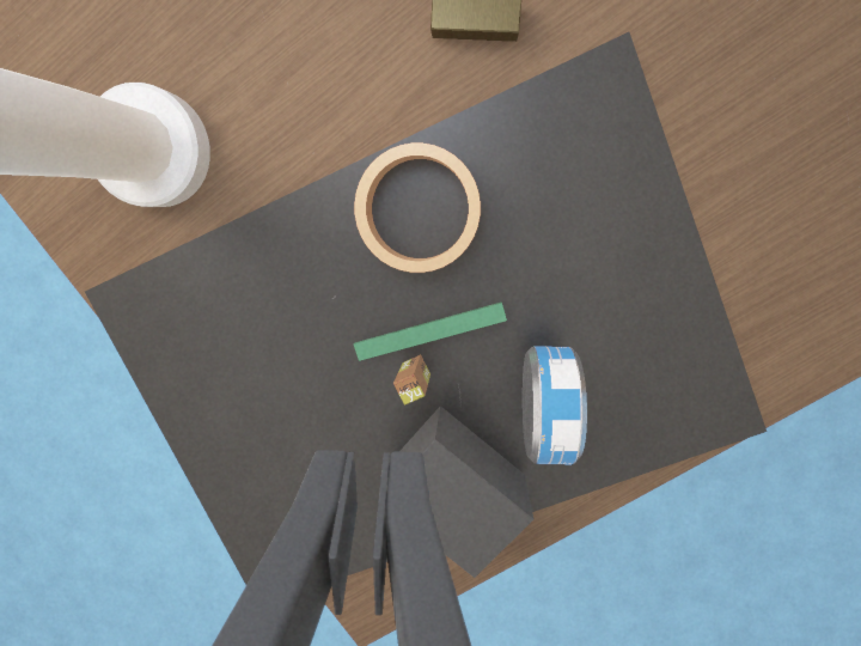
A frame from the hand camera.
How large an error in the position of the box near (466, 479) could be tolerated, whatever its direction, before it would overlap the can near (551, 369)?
~0.028m.

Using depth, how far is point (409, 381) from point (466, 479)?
~0.081m.

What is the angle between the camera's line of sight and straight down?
~12°.

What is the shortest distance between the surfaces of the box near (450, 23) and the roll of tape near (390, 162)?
~0.077m.

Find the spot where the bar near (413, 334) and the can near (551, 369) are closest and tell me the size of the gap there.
~0.030m.

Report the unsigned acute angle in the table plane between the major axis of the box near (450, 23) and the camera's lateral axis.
~4°.

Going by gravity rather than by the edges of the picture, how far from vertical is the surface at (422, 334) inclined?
~90°.

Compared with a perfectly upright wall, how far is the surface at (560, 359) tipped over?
~22°.

